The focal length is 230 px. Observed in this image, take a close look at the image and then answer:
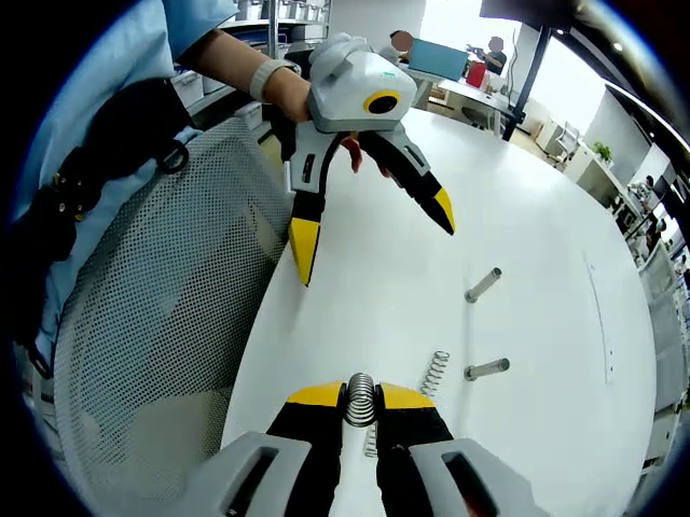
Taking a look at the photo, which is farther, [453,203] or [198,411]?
[453,203]

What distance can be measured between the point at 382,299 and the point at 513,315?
0.177 metres

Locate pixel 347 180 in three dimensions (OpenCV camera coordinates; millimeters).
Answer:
(-10, -145, 334)

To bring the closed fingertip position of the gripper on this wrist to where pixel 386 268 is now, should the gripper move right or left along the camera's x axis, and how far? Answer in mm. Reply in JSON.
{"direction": "right", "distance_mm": 32}

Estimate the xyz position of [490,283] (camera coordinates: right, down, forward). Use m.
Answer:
(0.139, 0.010, 0.206)

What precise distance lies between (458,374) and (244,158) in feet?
1.080

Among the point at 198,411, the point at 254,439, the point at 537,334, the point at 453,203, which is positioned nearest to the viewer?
the point at 254,439

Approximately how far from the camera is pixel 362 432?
0.558 ft

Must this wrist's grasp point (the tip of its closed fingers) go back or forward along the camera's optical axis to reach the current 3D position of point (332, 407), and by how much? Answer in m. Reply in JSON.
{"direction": "back", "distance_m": 0.047}

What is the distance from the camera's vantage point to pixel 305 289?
237 millimetres

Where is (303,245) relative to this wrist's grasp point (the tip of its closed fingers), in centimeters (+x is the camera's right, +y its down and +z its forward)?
(-4.1, -8.2, 3.7)

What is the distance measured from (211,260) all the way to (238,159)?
4.52 inches

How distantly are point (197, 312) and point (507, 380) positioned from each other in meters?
0.344

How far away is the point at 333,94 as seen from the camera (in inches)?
4.77

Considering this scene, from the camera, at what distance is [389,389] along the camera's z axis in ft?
0.321

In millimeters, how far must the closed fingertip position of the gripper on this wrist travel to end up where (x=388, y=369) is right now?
86

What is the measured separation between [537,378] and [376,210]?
315 mm

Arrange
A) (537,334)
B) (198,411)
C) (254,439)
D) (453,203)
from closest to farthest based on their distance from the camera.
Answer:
(254,439)
(198,411)
(537,334)
(453,203)

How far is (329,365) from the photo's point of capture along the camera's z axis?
0.200 metres

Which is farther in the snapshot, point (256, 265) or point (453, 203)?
point (453, 203)

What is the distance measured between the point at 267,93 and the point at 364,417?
0.272 metres

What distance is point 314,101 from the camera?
139mm

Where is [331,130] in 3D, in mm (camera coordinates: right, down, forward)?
(-18, -114, 156)

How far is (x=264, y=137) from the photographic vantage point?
1739 millimetres

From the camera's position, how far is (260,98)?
6.77 inches

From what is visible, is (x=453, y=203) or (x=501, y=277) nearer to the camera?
(x=501, y=277)

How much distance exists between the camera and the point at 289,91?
15.5 centimetres
